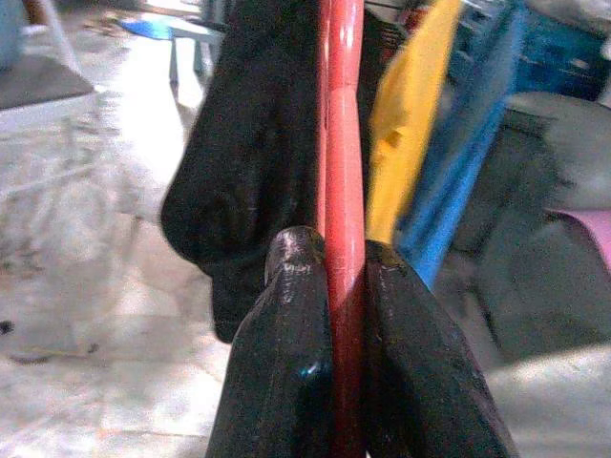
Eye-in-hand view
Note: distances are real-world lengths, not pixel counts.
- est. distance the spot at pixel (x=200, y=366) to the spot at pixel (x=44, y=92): 71.8 centimeters
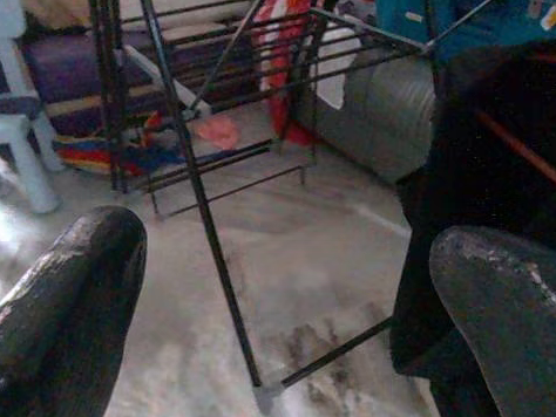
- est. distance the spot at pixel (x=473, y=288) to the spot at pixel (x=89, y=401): 6.8 centimeters
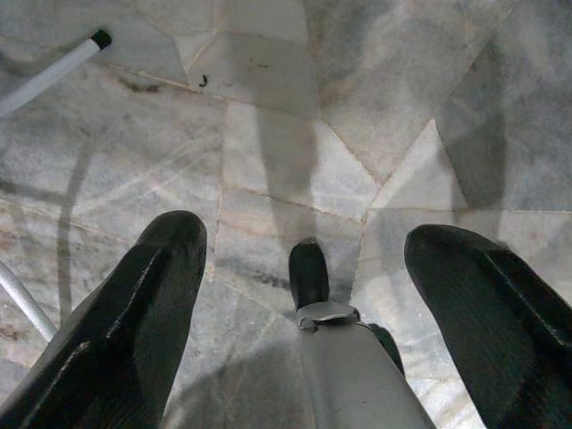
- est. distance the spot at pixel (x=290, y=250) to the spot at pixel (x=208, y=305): 18.4 centimeters
